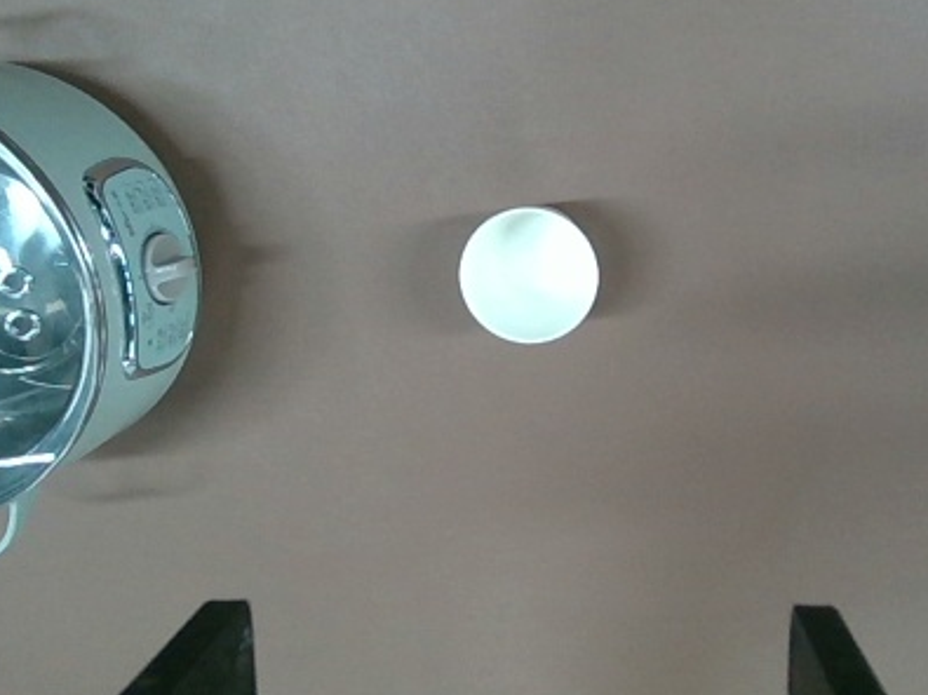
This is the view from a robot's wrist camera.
How wide does the hand have to open to take the white cup at (527, 264)? (in m) Around 0.081 m, I'd say.
At what distance from the camera does the white cup at (527, 264) appear? (in m) Looks like 0.531 m.
